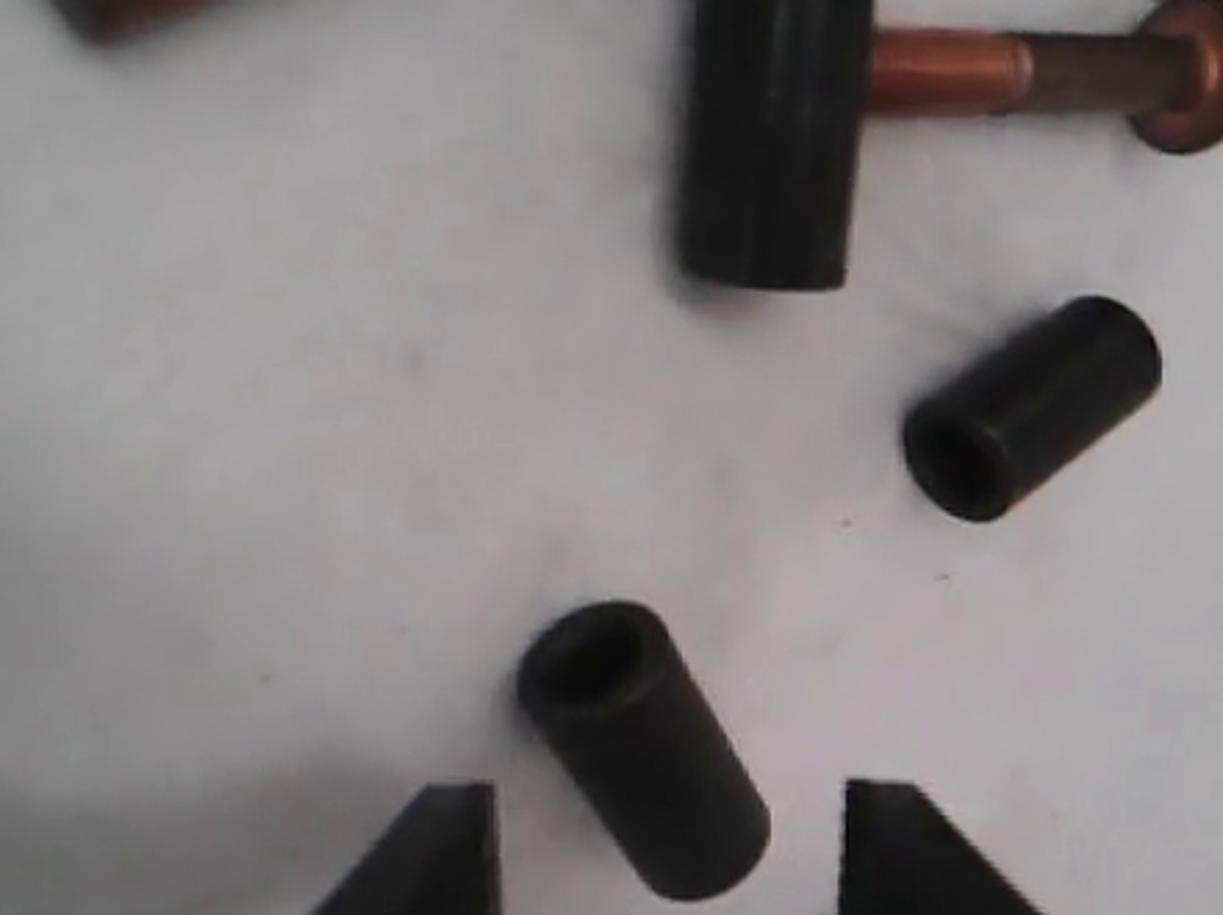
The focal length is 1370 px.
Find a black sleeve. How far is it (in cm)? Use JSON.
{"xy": [644, 750], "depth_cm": 14.9}
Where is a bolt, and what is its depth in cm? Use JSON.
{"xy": [1071, 67], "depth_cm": 17.0}
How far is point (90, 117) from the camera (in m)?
0.111
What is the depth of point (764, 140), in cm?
13.9
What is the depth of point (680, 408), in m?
0.158
